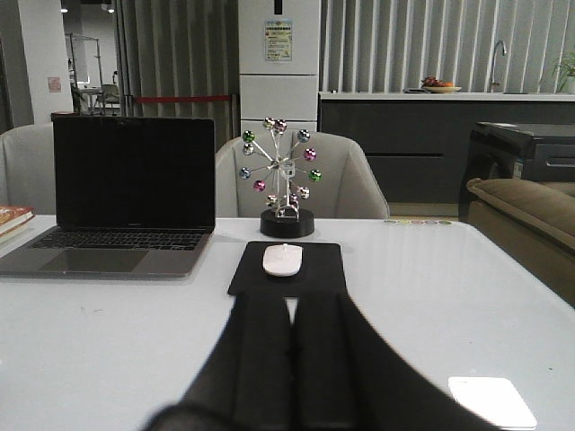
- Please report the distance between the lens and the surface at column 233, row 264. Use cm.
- I'd say 69.6 cm.
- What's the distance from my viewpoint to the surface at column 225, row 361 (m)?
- The surface at column 225, row 361 sits about 0.089 m away.
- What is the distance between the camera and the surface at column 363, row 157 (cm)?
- Its depth is about 105.8 cm.
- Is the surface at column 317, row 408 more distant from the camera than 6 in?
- no
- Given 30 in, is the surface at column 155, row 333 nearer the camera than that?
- yes
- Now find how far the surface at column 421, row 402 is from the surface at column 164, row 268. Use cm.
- Straight line: 61.3 cm.
